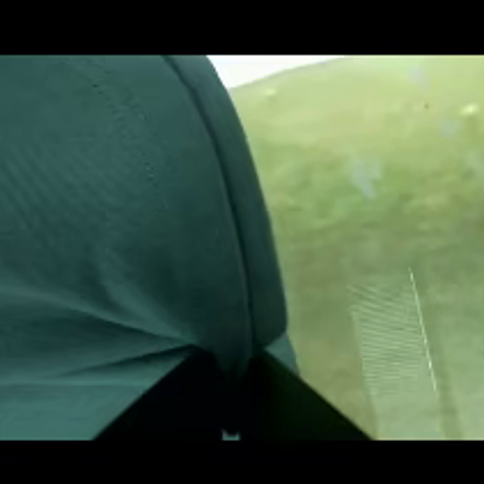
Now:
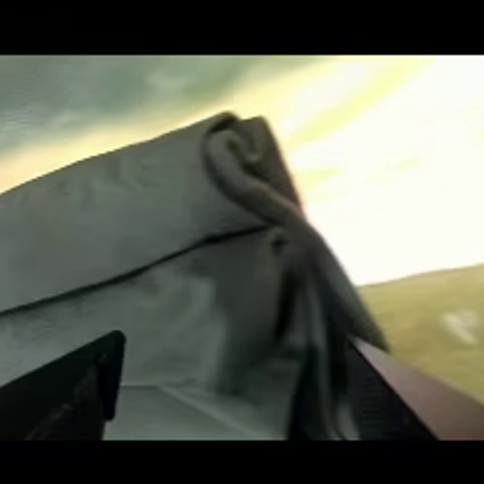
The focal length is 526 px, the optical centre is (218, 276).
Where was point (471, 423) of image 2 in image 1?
on the gripper
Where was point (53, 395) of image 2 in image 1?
on the gripper
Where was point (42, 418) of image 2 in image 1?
on the gripper
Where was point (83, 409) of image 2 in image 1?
on the gripper
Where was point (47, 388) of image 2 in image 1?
on the gripper
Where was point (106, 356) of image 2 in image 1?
on the gripper
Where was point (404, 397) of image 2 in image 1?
on the gripper
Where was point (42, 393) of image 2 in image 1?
on the gripper
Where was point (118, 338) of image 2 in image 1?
on the gripper
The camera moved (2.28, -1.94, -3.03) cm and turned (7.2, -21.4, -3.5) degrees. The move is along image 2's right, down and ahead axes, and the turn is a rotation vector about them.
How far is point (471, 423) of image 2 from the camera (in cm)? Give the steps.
Match in image 1: it moves with the camera, so can't triangulate
Depth ≈ 10.6 cm
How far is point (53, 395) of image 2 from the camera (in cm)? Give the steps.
Match in image 1: it moves with the camera, so can't triangulate
Depth ≈ 11.6 cm
